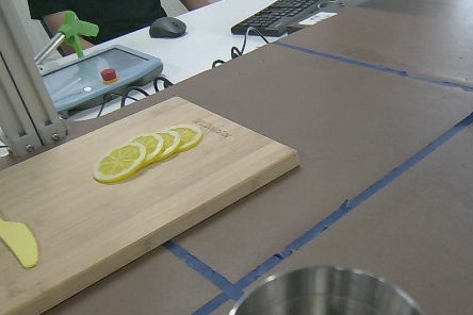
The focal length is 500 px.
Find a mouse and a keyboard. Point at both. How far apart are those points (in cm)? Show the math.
Mouse: at (166, 27), depth ≈ 126.1 cm
Keyboard: at (304, 2), depth ≈ 127.2 cm
Offset in the image plane ≈ 35.7 cm
Depth offset = 127.2 − 126.1 = 1.1 cm
Distance = √(offset in the image plane² + depth offset²) = √(35.7² + 1.1²) = 35.7 cm
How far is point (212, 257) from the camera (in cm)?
41.1
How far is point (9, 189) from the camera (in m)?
0.51
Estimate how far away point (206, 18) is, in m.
1.35
